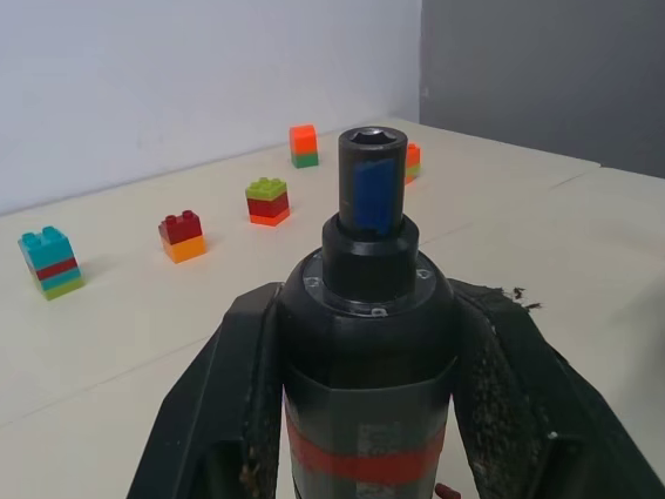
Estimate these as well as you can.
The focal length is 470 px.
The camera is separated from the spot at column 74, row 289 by 0.38 metres.
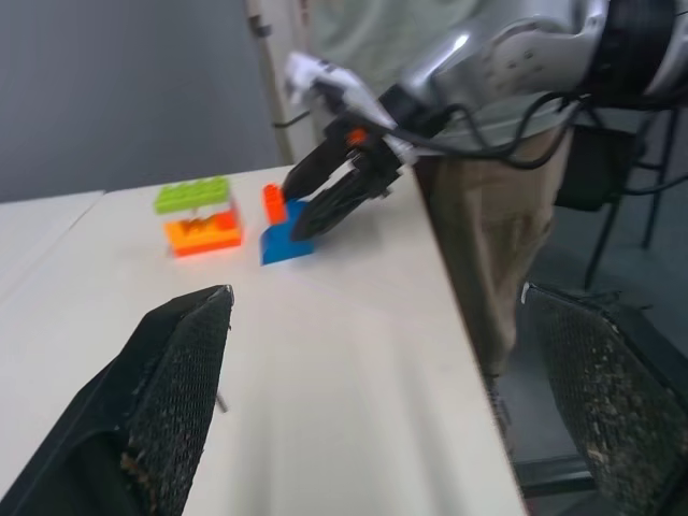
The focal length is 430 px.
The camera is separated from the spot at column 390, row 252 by 0.36 metres.
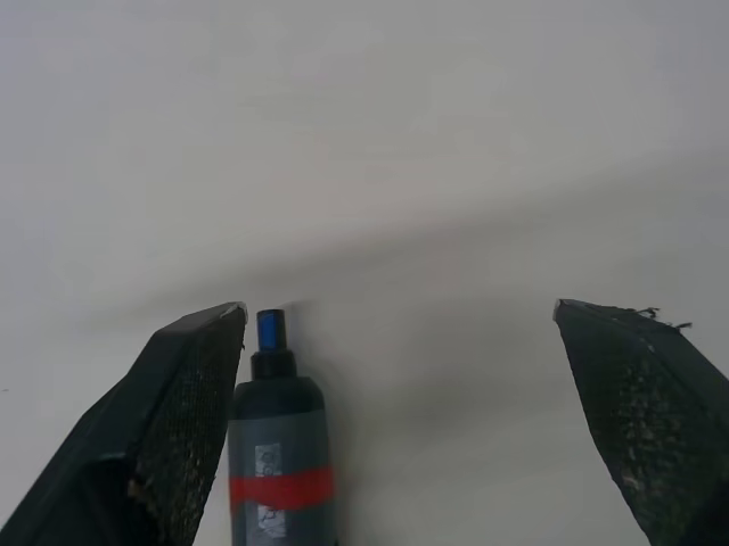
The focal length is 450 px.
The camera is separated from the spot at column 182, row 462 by 0.07 metres.
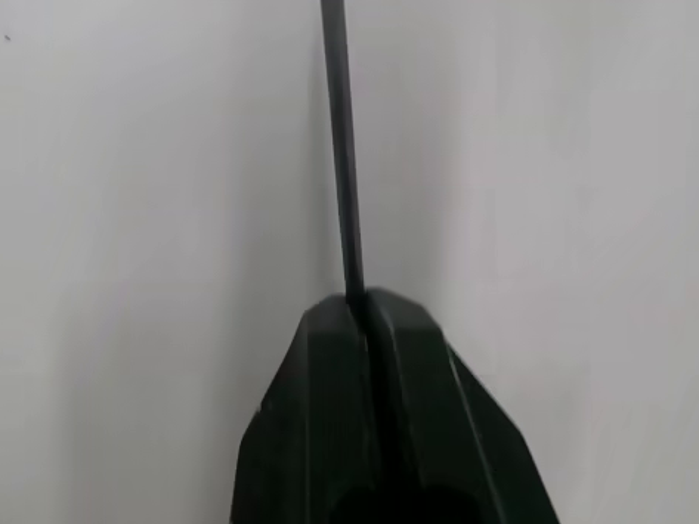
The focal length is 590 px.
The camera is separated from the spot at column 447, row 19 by 0.12 metres.
